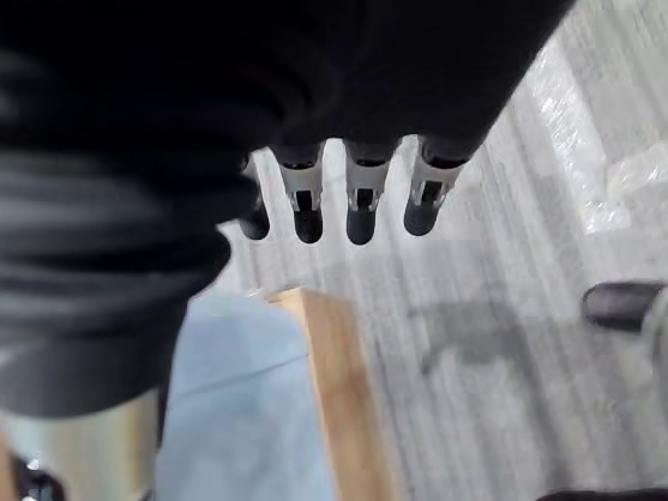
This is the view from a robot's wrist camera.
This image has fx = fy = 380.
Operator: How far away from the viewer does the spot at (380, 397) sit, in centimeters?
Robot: Somewhere near 64.1 cm.
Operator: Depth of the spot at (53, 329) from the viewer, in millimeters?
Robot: Somewhere near 61 mm.
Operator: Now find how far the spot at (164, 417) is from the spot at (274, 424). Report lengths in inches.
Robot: Straight line: 8.3 in.
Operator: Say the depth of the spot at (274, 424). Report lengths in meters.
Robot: Close to 0.286 m.
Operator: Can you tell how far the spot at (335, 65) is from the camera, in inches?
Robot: Somewhere near 2.8 in.
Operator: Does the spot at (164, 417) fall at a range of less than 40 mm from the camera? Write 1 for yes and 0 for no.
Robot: 0
